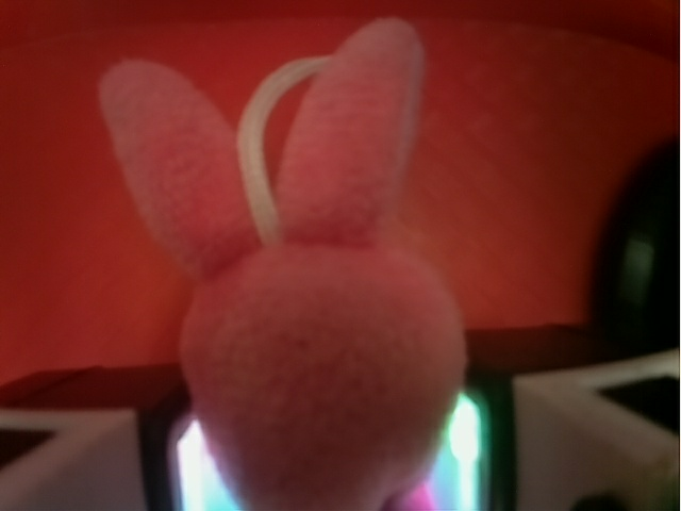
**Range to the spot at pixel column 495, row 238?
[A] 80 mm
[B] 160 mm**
[A] 80 mm

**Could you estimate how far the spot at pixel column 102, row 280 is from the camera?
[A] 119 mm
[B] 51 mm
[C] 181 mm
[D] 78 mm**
[D] 78 mm

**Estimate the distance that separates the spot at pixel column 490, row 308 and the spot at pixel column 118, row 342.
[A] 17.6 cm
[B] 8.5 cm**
[B] 8.5 cm

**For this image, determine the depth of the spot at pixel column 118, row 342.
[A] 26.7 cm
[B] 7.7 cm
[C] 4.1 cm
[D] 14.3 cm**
[B] 7.7 cm

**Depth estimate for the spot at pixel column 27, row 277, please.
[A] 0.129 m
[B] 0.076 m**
[B] 0.076 m

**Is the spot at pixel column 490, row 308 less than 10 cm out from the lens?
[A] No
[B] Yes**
[B] Yes

